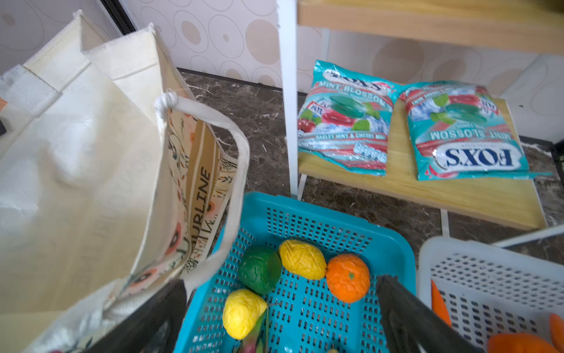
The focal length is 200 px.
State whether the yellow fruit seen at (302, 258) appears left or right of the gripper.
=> right
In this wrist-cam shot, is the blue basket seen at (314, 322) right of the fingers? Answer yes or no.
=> yes
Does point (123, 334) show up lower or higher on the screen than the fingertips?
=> lower
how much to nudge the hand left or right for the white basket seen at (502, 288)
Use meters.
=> right: 0.329
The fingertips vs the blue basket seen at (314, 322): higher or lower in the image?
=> higher
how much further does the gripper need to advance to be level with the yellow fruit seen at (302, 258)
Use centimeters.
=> 15.9
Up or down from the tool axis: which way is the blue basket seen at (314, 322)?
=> down
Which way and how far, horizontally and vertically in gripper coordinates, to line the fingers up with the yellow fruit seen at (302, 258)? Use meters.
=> right: 0.035, then down: 0.161
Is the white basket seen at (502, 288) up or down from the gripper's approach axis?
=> down
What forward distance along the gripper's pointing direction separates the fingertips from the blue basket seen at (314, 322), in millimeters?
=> 119
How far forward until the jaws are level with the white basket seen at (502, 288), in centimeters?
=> 12.3
